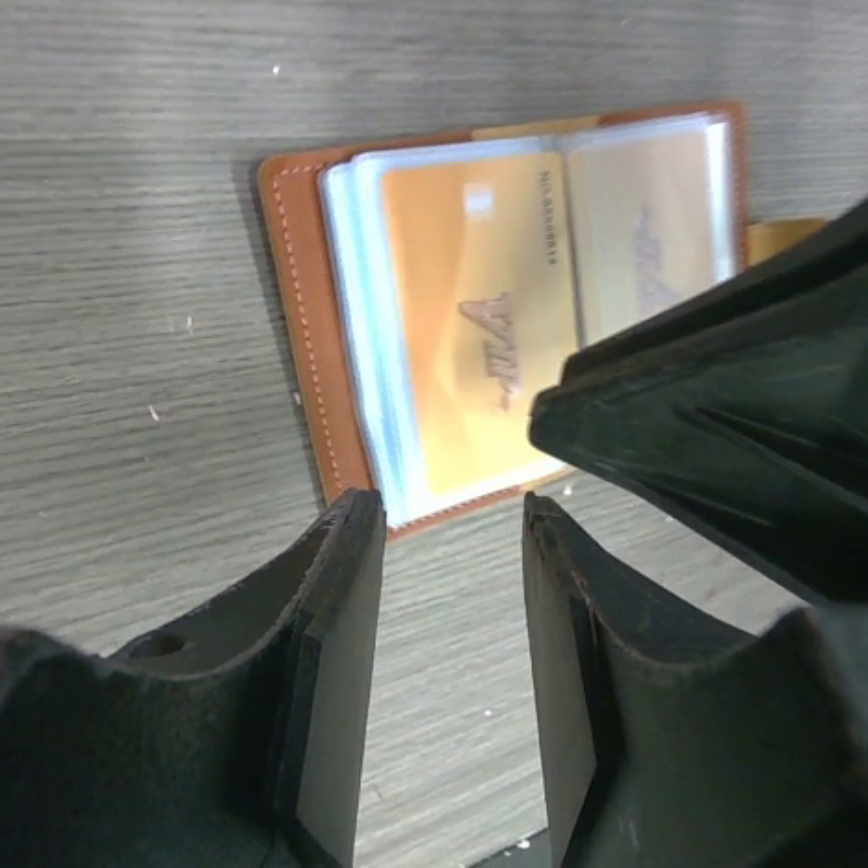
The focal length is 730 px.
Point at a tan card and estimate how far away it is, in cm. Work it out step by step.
Pixel: (478, 227)
Edges: (469, 160), (510, 483)
Size in the image = √((510 − 469)² + (483 − 160)²) = 326 px
Physical size ≈ 8.9 cm
Distance from the camera = focal length × physical size / size in the image = 730 × 8.9 / 326 = 19.9 cm
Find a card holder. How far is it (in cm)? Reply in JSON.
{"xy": [289, 179], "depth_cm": 17.3}
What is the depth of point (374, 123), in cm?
18.3
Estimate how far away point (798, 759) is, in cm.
3.8
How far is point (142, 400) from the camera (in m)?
0.169
